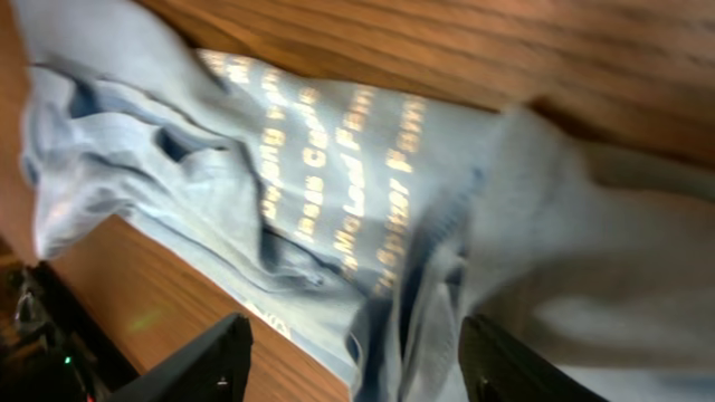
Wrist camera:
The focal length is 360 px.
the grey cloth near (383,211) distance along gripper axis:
5.7 cm
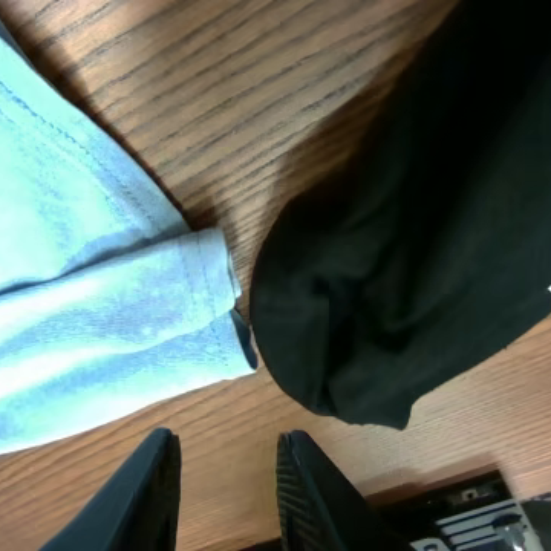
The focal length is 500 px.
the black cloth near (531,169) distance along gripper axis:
5.1 cm
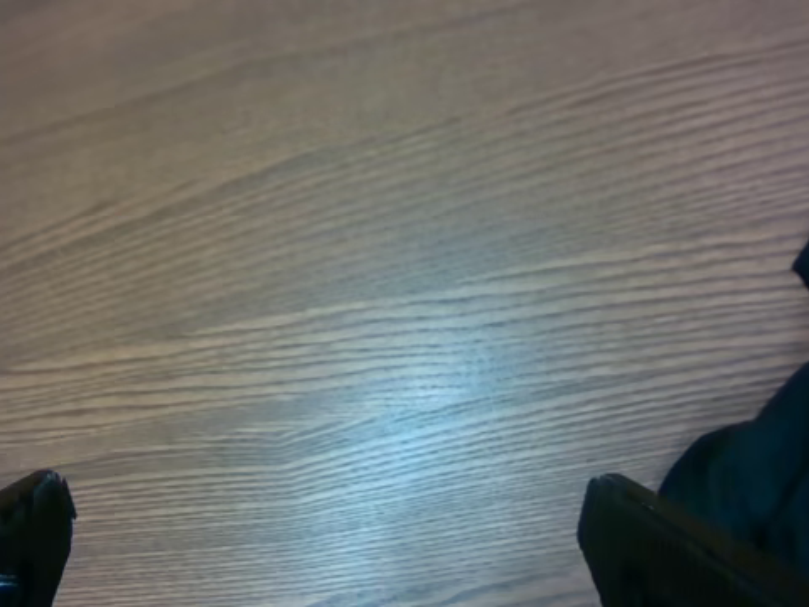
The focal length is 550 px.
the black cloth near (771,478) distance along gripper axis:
12.2 cm
